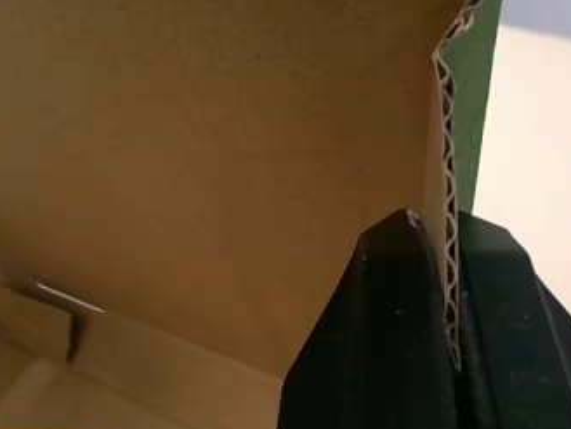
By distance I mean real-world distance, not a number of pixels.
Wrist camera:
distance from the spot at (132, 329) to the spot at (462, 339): 0.249 metres
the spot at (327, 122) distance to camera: 0.114 metres
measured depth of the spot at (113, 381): 0.296 metres
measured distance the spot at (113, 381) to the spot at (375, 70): 0.233 metres
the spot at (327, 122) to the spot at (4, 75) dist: 0.084 metres
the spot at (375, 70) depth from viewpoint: 0.098 metres
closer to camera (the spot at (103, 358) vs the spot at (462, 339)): the spot at (462, 339)
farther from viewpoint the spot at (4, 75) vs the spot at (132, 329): the spot at (132, 329)
